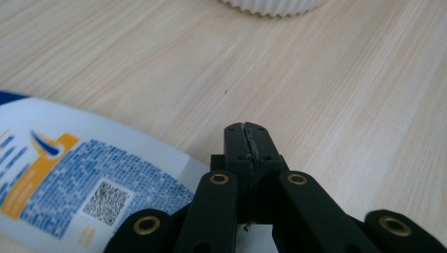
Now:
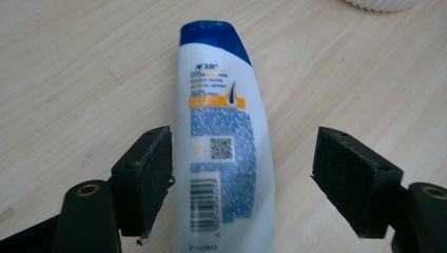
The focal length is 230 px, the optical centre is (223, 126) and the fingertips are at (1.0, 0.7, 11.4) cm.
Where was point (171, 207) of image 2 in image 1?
out of view
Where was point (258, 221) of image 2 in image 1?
out of view
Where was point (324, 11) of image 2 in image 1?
[204, 22]
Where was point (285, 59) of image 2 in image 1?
[142, 102]
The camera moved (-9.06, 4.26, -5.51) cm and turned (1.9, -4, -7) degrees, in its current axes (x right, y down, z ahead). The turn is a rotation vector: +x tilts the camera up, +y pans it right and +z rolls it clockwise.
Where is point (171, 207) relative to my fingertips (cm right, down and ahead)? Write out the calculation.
In image 1: out of view, so can't triangulate
Estimated depth ≈ 15.3 cm
Right of the camera = (x − centre x) × depth ÷ focal length = (171 − 223) × 15.3 ÷ 230 = -3.5 cm
Down from the camera = (y − centre y) × depth ÷ focal length = (207 − 126) × 15.3 ÷ 230 = 5.4 cm
From the fingertips = (right, down, depth) − fingertips = (-3.5, 5.4, 15.3) − (1.0, 0.7, 11.4) = (-4.5, 4.7, 3.9) cm
Between the fingers? no
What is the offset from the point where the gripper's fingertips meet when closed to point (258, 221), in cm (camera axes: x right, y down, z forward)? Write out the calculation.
In image 1: out of view, so can't triangulate
Estimated depth ≈ 12.4 cm
Right of the camera = (x − centre x) × depth ÷ focal length = (258 − 223) × 12.4 ÷ 230 = 1.9 cm
Down from the camera = (y − centre y) × depth ÷ focal length = (221 − 126) × 12.4 ÷ 230 = 5.1 cm
From the fingertips = (right, down, depth) − fingertips = (1.9, 5.1, 12.4) − (1.0, 0.7, 11.4) = (0.9, 4.4, 1.0) cm
Between the fingers? no
